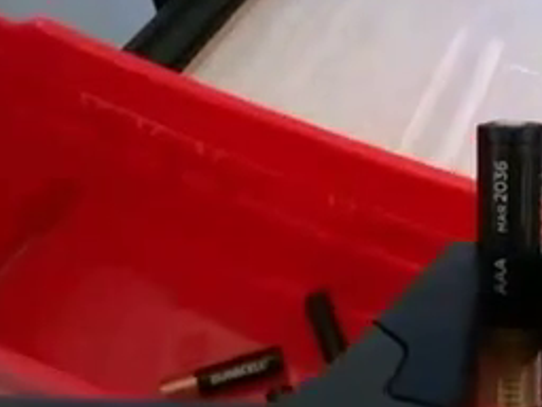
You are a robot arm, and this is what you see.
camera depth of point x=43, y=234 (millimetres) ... 301
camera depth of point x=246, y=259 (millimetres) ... 277
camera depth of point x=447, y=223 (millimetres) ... 197
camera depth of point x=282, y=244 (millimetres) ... 253
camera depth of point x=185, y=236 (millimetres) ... 286
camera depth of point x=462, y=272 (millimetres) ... 90
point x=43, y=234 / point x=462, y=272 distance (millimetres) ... 240
